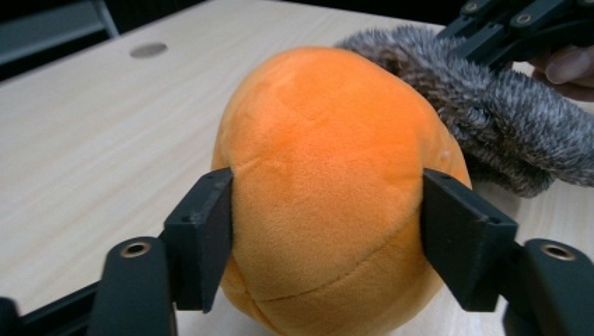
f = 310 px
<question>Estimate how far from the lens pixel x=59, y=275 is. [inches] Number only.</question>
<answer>7.1</answer>
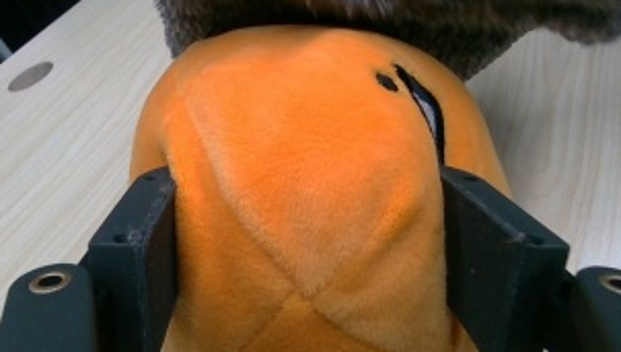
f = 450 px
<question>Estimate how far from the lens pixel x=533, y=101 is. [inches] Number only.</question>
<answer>9.3</answer>
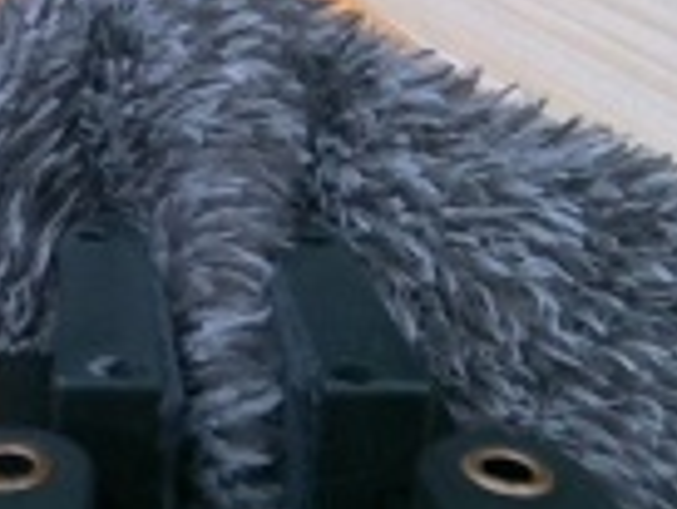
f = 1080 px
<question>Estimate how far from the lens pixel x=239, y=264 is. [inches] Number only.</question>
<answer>3.7</answer>
